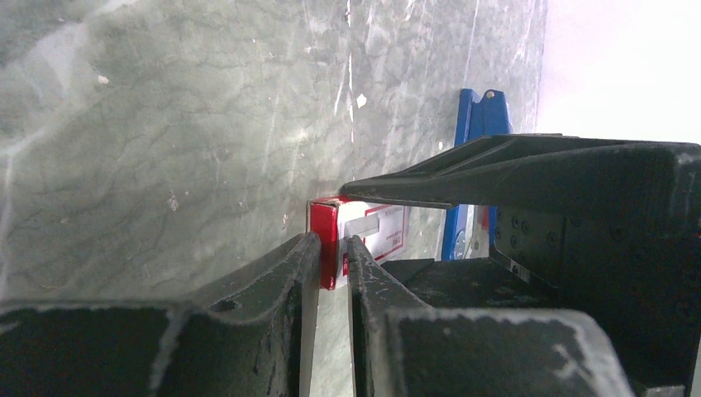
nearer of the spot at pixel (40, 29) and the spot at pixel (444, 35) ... the spot at pixel (40, 29)
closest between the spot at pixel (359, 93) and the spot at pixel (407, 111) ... the spot at pixel (359, 93)
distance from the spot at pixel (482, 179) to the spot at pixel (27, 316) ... 0.124m
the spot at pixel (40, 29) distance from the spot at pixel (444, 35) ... 0.237m
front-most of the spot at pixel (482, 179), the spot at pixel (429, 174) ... the spot at pixel (482, 179)
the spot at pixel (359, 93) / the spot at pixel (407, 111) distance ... 0.054m
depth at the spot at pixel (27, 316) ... 0.033m
